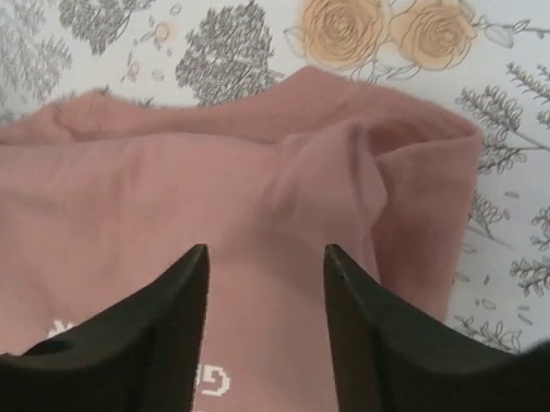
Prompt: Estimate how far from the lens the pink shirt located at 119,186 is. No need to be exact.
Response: 24 centimeters

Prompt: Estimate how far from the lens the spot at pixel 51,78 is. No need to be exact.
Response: 29 centimeters

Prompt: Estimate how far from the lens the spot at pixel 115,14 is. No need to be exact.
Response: 27 centimeters

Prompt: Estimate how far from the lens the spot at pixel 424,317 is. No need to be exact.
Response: 9 centimeters

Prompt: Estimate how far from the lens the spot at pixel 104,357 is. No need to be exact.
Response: 7 centimeters

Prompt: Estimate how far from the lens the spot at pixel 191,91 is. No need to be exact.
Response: 25 centimeters

